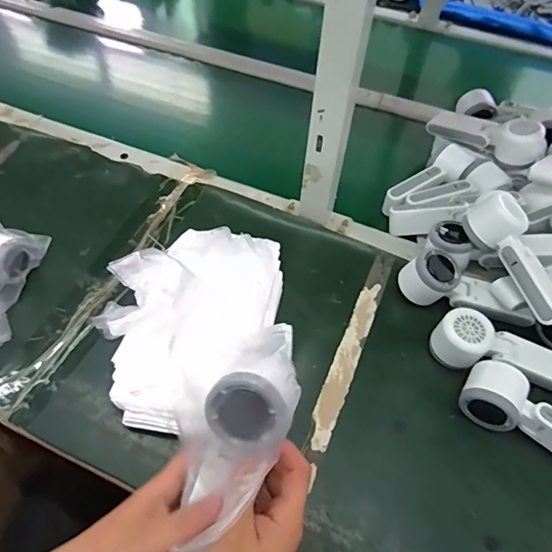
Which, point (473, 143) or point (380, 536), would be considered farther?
point (473, 143)

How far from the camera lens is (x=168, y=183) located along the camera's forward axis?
69.8 cm

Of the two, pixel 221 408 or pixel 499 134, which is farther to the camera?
pixel 499 134

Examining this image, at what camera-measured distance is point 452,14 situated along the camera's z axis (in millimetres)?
1032

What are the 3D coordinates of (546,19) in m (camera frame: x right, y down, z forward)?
(0.588, -0.559, 1.021)

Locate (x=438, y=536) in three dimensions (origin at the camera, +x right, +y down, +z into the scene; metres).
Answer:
(0.156, 0.250, 0.434)

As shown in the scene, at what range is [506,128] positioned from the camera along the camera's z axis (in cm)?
66.6

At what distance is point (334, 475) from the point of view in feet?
1.513

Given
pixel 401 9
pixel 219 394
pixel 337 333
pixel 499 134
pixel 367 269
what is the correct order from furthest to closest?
pixel 401 9 → pixel 499 134 → pixel 367 269 → pixel 337 333 → pixel 219 394

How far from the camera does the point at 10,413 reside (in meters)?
0.478

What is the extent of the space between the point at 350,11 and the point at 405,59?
29.45 inches

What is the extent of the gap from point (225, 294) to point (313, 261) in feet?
0.486

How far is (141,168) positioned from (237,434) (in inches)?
20.49

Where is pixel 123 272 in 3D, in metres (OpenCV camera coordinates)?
(-0.170, -0.004, 0.500)

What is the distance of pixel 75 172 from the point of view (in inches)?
27.32

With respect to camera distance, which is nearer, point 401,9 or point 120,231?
point 120,231

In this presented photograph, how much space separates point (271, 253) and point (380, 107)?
0.449m

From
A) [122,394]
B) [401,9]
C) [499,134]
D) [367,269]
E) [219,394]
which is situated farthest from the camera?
[401,9]

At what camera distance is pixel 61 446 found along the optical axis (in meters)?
0.461

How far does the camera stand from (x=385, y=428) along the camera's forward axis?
49.1 centimetres

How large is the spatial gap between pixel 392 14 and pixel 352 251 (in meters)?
0.747

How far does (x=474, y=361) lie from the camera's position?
514 millimetres

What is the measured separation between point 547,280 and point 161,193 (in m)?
0.528
